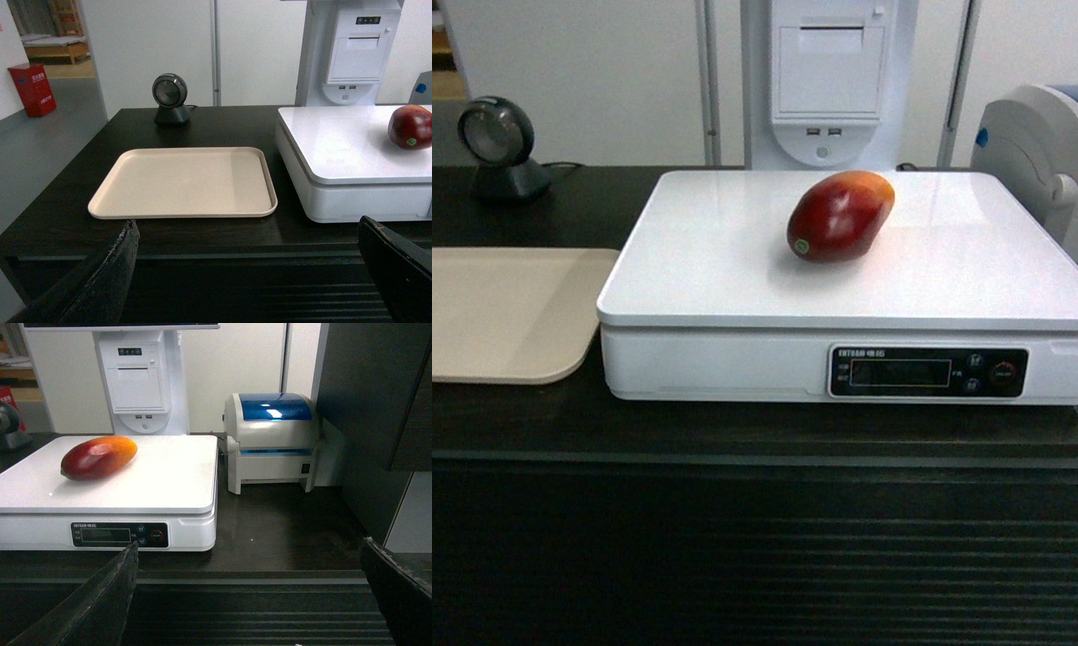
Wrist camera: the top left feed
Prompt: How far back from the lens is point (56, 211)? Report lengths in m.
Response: approx. 0.441 metres

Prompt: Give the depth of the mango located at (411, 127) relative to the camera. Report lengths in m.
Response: approx. 0.380 metres

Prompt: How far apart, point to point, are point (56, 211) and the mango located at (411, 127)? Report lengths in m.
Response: approx. 0.558 metres

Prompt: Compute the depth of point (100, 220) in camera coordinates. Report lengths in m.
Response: approx. 0.420 metres

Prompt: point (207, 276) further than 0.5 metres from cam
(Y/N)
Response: N

